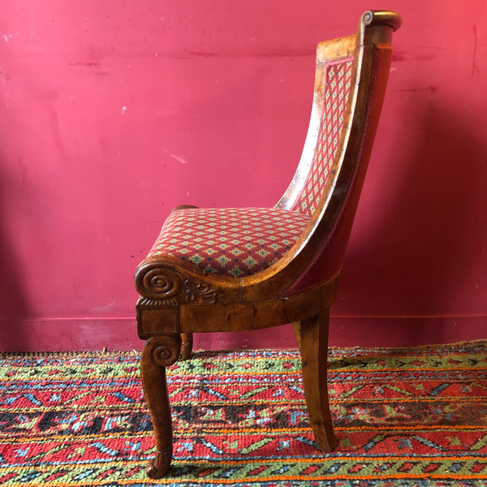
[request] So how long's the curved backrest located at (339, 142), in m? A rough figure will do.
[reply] 0.6 m
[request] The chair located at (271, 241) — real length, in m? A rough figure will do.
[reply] 1.0 m
